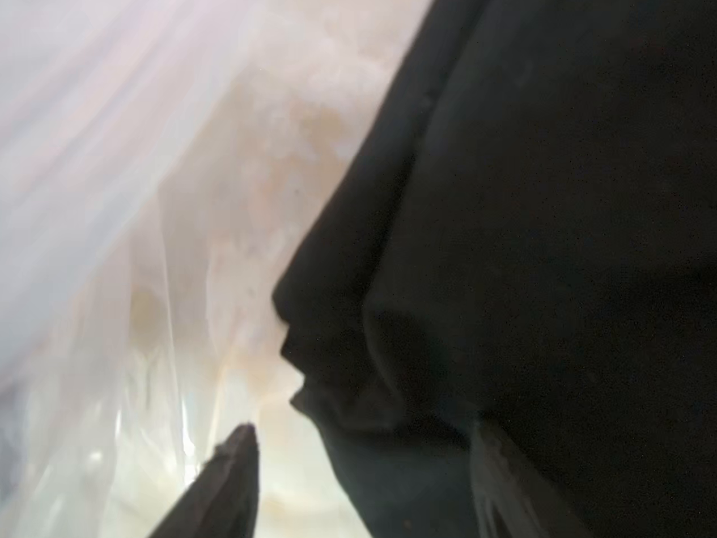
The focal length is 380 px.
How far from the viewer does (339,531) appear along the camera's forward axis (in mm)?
145

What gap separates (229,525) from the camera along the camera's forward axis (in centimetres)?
8.6

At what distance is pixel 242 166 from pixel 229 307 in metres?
0.058

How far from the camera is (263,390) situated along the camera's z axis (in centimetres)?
16.2

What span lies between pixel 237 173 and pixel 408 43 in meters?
0.087

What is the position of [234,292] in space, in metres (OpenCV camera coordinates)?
(-0.054, 0.009, 0.168)

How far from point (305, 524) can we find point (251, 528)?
0.212ft

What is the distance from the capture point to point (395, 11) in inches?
4.46

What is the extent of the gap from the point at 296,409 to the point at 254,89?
0.120 meters

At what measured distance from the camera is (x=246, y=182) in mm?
159

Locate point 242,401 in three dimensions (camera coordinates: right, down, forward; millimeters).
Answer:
(-50, 53, 171)

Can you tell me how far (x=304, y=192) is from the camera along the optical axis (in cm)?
14.1

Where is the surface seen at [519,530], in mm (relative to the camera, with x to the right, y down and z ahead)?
(32, 47, 79)

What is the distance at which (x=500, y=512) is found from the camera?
89 mm

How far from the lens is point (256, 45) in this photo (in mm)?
148

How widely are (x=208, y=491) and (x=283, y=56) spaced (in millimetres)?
132

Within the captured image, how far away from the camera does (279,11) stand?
0.139 metres

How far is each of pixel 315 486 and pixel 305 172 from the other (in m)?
0.110
